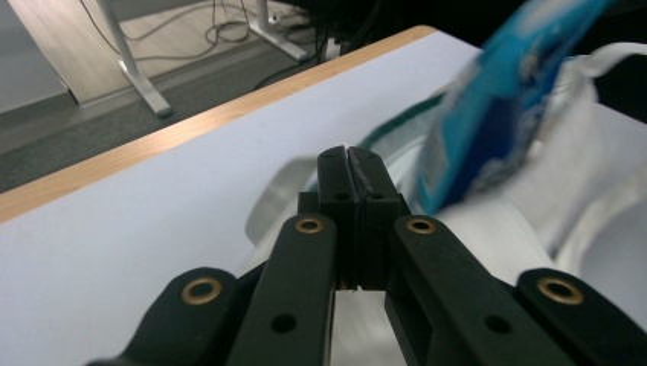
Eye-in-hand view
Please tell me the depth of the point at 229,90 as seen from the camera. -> 152.7 centimetres
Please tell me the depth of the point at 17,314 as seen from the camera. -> 24.6 centimetres
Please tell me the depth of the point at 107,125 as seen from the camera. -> 131.3 centimetres
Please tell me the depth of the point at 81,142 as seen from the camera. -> 124.5 centimetres
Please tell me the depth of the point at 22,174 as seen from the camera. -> 112.8 centimetres
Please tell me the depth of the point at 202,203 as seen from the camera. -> 32.3 centimetres
